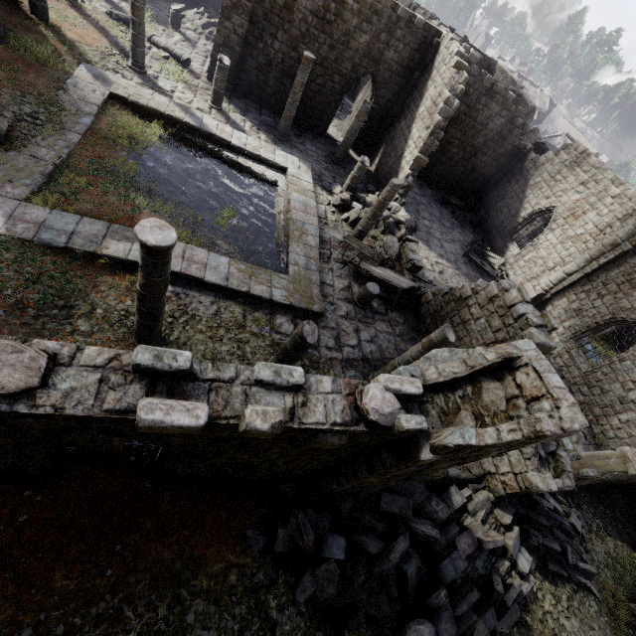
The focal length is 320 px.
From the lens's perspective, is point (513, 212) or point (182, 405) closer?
point (182, 405)

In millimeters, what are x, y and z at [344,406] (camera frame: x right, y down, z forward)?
(340, 1149, 4109)

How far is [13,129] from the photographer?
9.32m

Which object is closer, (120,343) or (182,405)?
(182,405)

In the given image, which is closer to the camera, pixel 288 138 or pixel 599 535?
pixel 599 535

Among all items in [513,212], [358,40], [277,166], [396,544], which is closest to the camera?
[396,544]

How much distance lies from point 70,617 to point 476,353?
23.8 feet

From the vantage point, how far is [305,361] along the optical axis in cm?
980

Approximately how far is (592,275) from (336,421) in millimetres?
19110

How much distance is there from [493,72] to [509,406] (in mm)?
32060

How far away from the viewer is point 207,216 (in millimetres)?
11633

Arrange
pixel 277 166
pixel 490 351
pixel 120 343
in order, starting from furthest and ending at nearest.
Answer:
1. pixel 277 166
2. pixel 120 343
3. pixel 490 351

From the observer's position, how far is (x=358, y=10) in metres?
15.4

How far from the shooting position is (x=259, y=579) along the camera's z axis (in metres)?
6.08

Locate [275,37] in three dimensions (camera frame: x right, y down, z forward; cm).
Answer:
(-212, -1408, 1595)

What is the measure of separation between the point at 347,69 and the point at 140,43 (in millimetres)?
10048

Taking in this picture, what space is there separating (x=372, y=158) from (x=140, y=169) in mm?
14191

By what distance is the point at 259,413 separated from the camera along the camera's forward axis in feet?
10.9

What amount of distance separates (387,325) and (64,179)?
11.6 m

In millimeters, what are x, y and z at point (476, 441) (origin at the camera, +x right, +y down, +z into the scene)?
(1960, 1530, 3932)

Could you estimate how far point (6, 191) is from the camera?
8273 mm

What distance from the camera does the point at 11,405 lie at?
270cm

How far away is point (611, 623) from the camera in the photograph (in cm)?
923
